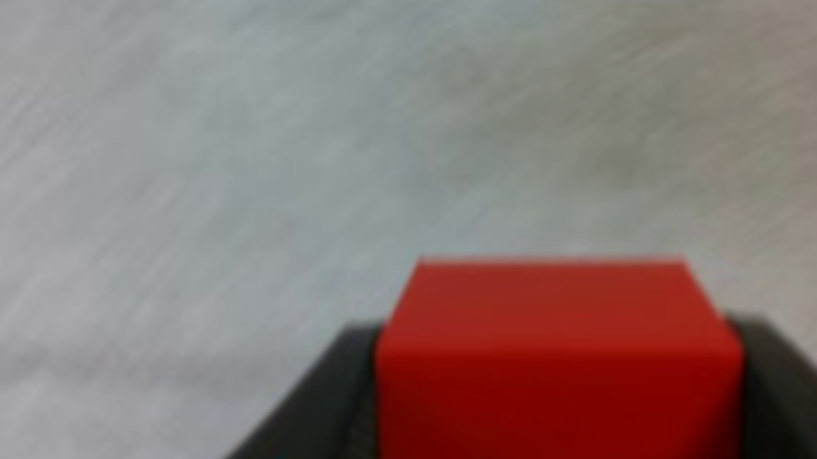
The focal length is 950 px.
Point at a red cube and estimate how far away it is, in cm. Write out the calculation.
Pixel: (556, 391)
Edges: (378, 392), (739, 392)
Size in the image = 739 − 378 = 361 px
Real size ≈ 4.0 cm
Distance from the camera = focal length × real size / size in the image = 950 × 4.0 / 361 = 10.5 cm
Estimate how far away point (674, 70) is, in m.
0.26
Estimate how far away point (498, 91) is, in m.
0.26
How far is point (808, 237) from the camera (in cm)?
27.1
